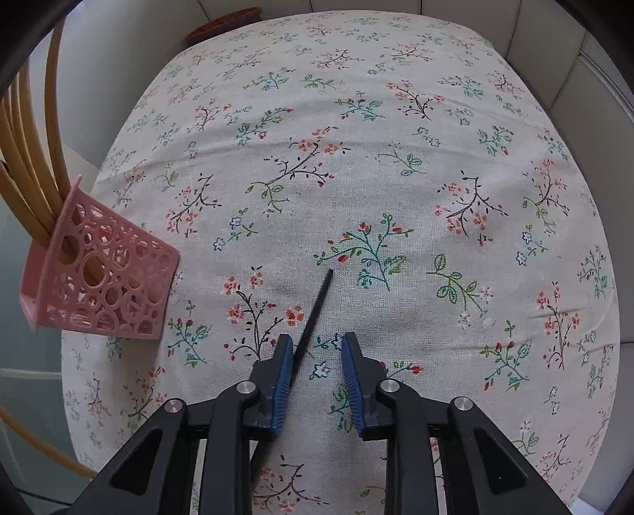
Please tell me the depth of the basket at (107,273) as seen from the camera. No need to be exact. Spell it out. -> Ten centimetres
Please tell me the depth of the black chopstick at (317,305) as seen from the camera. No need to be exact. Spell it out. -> Thirteen centimetres
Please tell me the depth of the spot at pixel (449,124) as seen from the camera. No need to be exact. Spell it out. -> Fifteen centimetres
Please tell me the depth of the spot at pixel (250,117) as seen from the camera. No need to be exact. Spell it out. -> Eighteen centimetres
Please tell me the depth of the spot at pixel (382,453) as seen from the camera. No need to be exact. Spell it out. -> Eleven centimetres
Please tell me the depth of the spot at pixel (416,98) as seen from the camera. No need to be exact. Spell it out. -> Sixteen centimetres
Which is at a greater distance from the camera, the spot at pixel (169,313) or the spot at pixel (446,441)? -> The spot at pixel (169,313)
